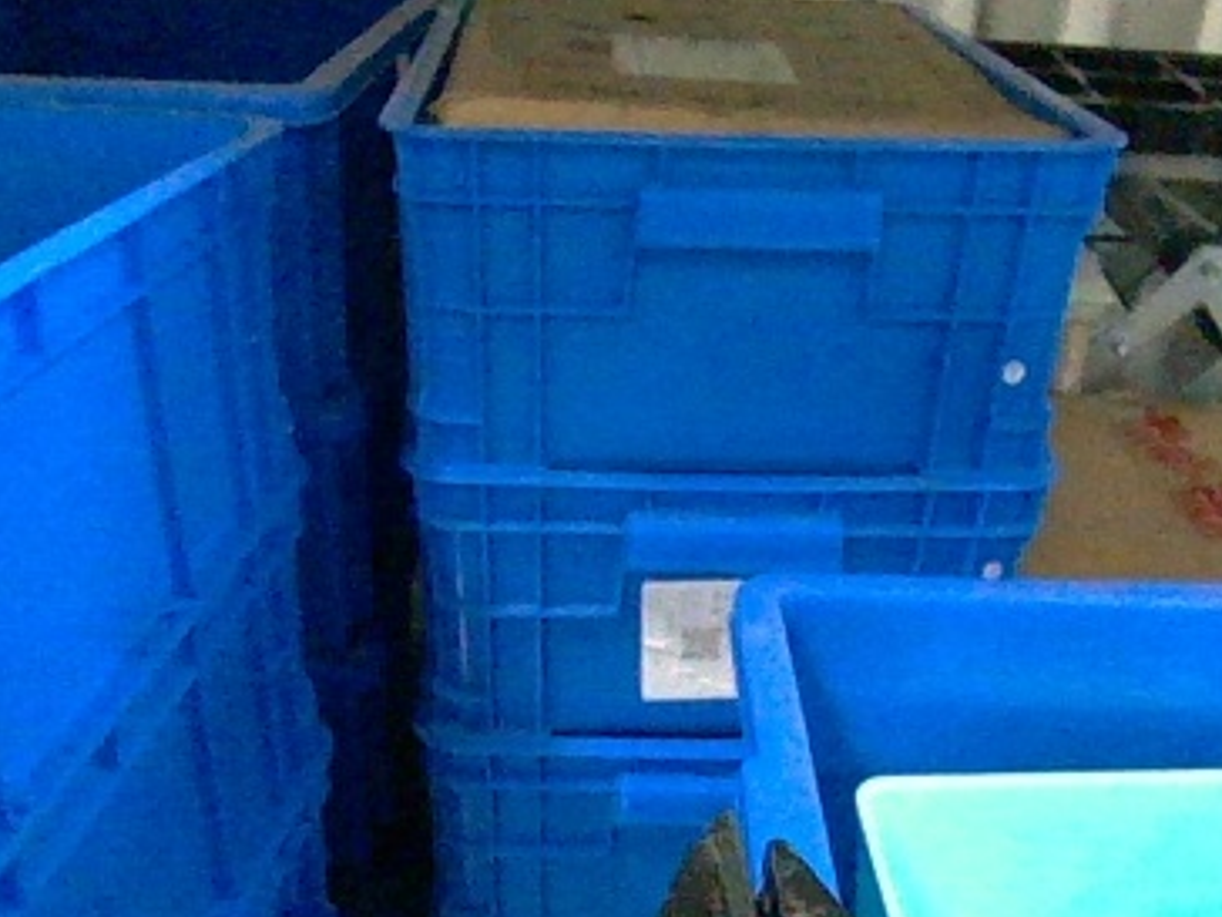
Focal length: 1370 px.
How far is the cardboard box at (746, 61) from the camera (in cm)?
74.8
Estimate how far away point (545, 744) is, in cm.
71.5
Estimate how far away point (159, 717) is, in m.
0.507
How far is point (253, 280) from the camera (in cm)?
56.1
